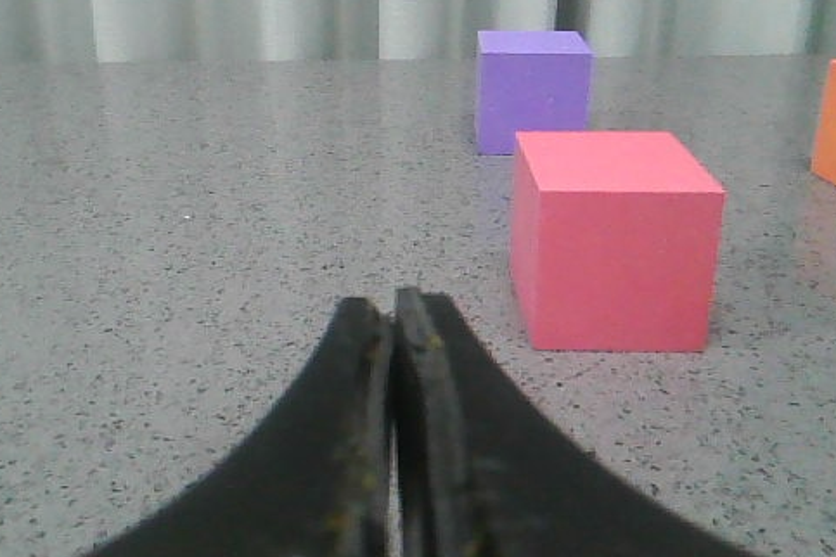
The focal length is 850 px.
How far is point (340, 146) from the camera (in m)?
0.50
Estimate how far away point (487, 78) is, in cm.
47.0
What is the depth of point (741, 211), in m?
0.41
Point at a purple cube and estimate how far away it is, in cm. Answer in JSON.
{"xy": [533, 71], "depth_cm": 46.7}
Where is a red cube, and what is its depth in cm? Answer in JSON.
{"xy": [618, 213], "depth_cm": 27.8}
